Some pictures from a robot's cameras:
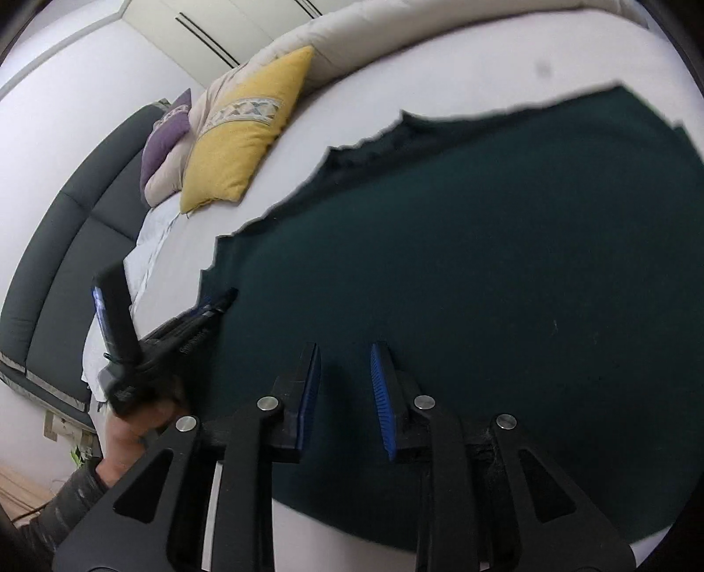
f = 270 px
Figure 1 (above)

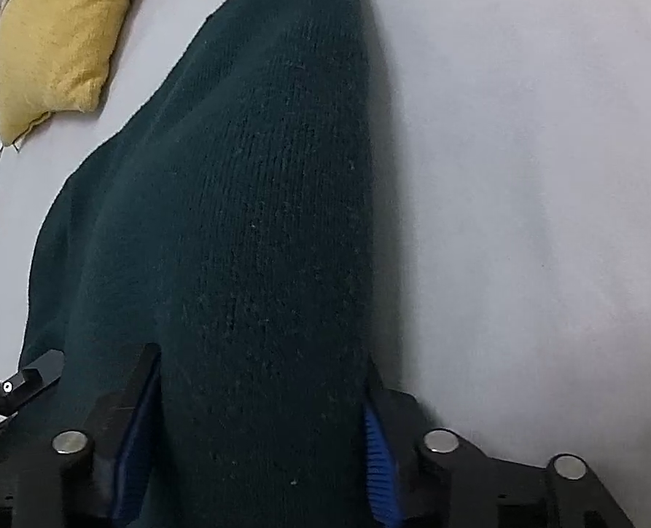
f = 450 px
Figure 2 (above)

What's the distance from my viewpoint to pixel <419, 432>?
9 cm.
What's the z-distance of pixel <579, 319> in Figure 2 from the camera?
9 cm.
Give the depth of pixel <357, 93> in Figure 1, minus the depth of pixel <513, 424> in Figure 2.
31 cm.
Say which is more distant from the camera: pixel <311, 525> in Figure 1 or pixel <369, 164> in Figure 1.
Pixel <369, 164> in Figure 1.
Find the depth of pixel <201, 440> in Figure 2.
9 cm.
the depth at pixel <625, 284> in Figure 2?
8 cm.
